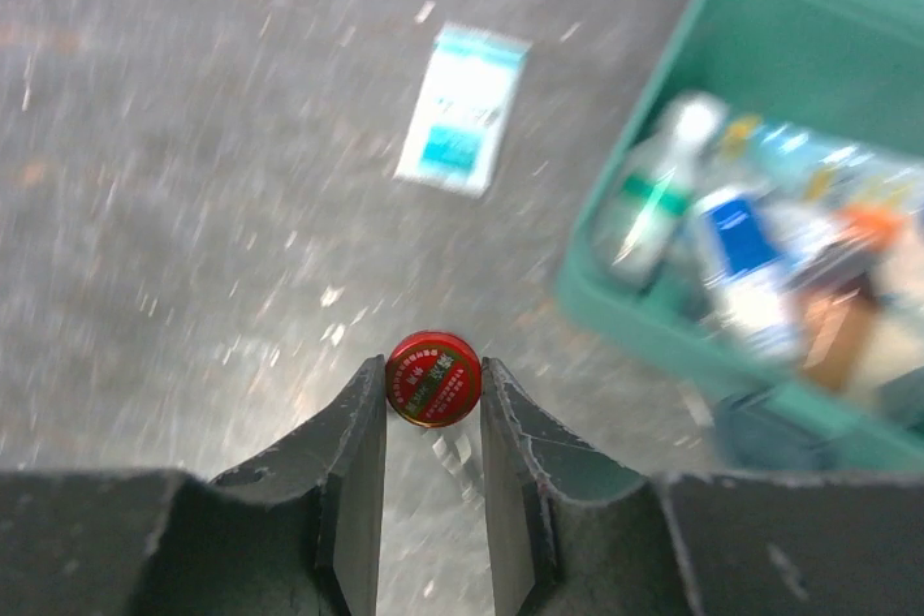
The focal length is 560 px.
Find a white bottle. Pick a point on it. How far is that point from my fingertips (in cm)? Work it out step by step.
Where the fingertips would meet: at (434, 368), depth ~ 15.0 cm
White bottle: at (640, 211), depth ~ 29.5 cm
Ahead = object depth - fingertip depth = 29.5 - 15.0 = 14.5 cm
Right of the fingertips ~ 10.7 cm
Down from the fingertips ~ -6.6 cm
Distance = sqrt(ahead**2 + right**2 + down**2) = sqrt(14.5**2 + 10.7**2 + (-6.6)**2) = 19.2 cm
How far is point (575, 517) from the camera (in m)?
0.04
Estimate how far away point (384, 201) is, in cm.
36.9
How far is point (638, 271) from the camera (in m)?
0.30
